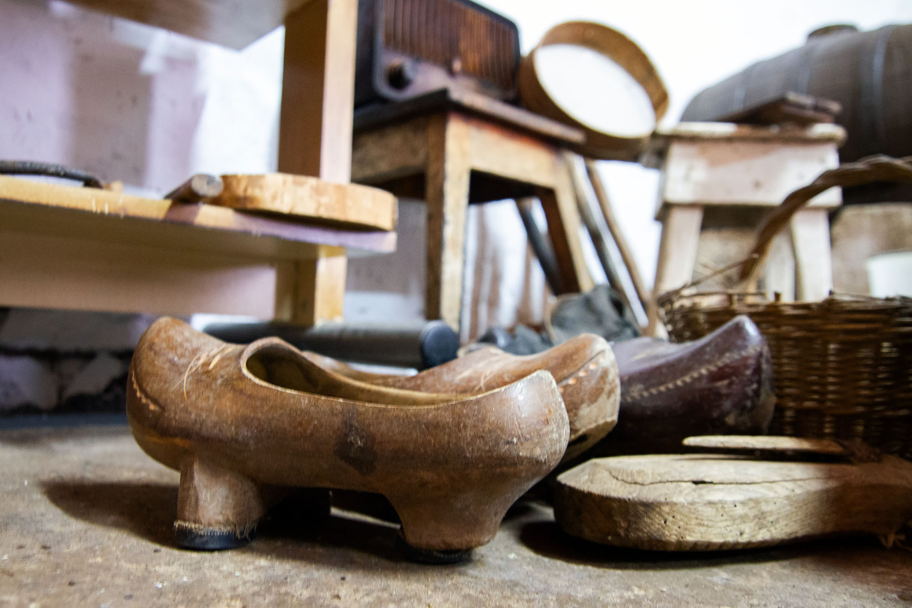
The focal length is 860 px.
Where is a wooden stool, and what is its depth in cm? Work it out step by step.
Location: (469, 173)
Opposite edges: (356, 112), (592, 280)
Span in the image = √((592 − 356)² + (280 − 112)²) = 290 px
True span ≈ 38.5 cm
Depth = focal length × true span / span in the image = 860 × 38.5 / 290 = 114.2 cm
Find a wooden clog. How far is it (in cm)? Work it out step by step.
Location: (331, 438)
Opposite edges: (130, 413), (550, 467)
Span in the image = √((550 − 130)² + (467 − 413)²) = 423 px
True span ≈ 27.1 cm
Depth = focal length × true span / span in the image = 860 × 27.1 / 423 = 55.1 cm
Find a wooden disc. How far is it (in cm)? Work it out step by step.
Location: (308, 199)
Opposite edges: (206, 199), (396, 210)
Span in the image = √((396 − 206)² + (210 − 199)²) = 190 px
True span ≈ 17.8 cm
Depth = focal length × true span / span in the image = 860 × 17.8 / 190 = 80.6 cm
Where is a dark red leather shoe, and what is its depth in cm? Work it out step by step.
Location: (690, 390)
Opposite edges: (586, 454), (770, 361)
Span in the image = √((770 − 586)² + (454 − 361)²) = 206 px
True span ≈ 16.6 cm
Depth = focal length × true span / span in the image = 860 × 16.6 / 206 = 69.3 cm
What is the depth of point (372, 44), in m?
1.14
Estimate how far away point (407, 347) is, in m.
0.87
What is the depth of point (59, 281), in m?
0.94
